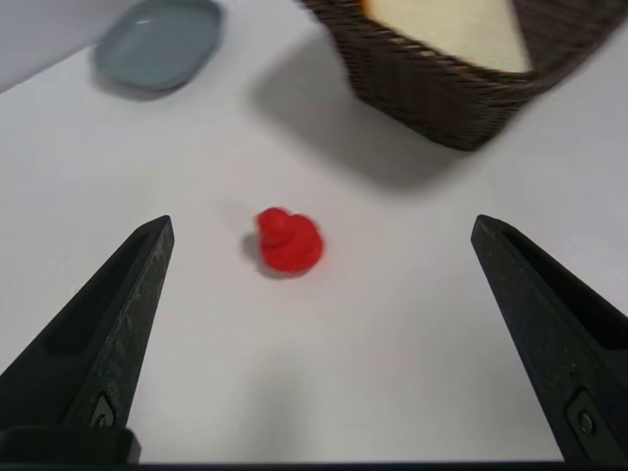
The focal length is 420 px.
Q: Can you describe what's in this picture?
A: A small red object sits on a white surface between two black gripper fingers, with a brown basket and a grayish dish further back.
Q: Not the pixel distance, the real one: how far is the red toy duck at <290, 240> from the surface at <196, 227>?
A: Approx. 94 millimeters
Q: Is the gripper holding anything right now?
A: No, the gripper is open and isn't holding anything.
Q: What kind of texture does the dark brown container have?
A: It has a woven, wicker-like texture.
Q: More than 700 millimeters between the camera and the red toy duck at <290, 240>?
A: No
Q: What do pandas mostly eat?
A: Pandas mostly eat bamboo.
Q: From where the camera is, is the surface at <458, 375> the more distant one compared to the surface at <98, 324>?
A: Yes
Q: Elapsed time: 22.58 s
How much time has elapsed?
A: 22.58 seconds have elapsed.
